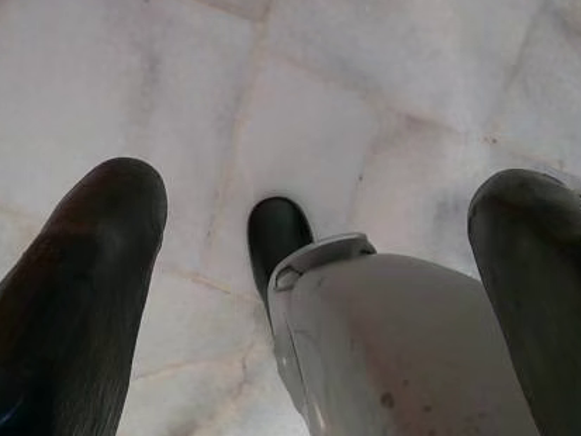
Query: What is the depth value of point (512,97)?
Result: I'd estimate 62.9 cm.
Query: Looking from the camera, how much further away is the pale marble floor at (418,7) than point (504,232)?
Result: 53.1 cm more distance.
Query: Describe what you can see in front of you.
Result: I see a pale, marble-like surface with brownish veins and lines. A smooth, rounded grey-white object with a black, rounded end lies in the lower middle, and I can't tell for certain what it is. Two dark gripper fingers are at the left and right.
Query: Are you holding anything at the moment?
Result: No, my fingers look open and I don't appear to be holding anything.
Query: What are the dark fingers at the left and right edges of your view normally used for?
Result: They are normally used for gripping and picking up objects.
Query: For this image, is the camera closer to point (93,251) or not, when compared with point (249,259)?
Result: Yes
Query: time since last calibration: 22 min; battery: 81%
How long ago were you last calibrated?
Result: I was last calibrated 22 minutes ago.
